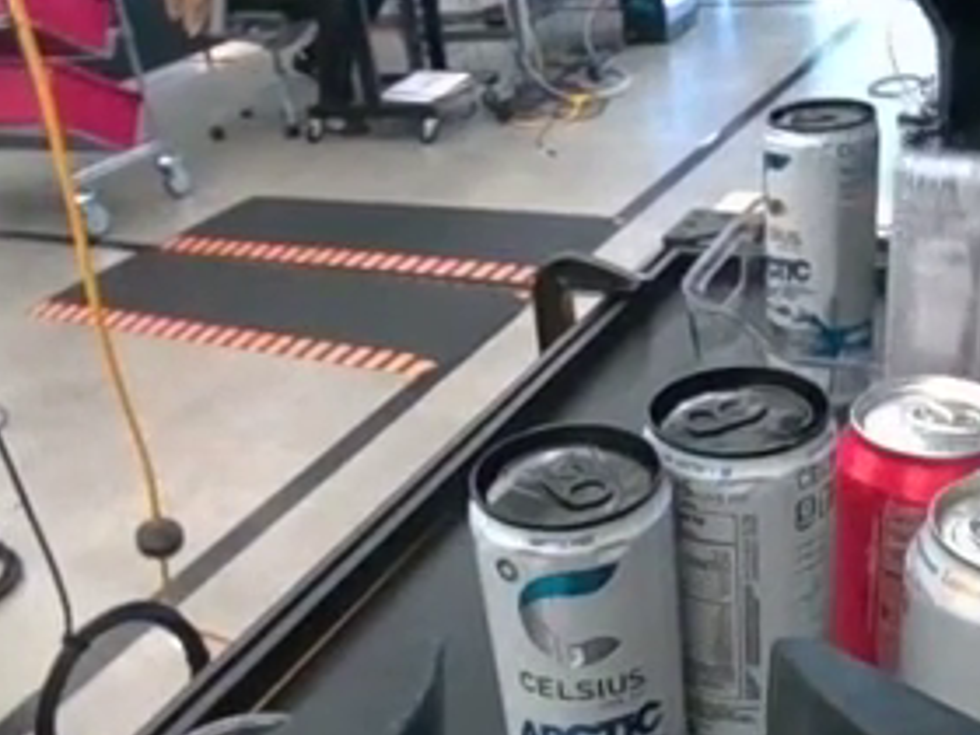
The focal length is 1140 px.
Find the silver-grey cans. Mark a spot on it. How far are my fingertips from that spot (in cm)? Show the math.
Where the fingertips would meet: at (629, 690), depth ≈ 11.0 cm
Silver-grey cans: at (579, 673), depth ≈ 31.6 cm
Ahead = object depth − fingertip depth = 31.6 − 11.0 = 20.6 cm
Right of the fingertips ≈ 0.5 cm
Down from the fingertips ≈ 3.1 cm
Distance = √(ahead² + right² + down²) = √(20.6² + 0.5² + 3.1²) = 20.8 cm
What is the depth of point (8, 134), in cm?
360.3
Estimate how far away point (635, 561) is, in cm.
30.4
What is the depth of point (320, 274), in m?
3.274
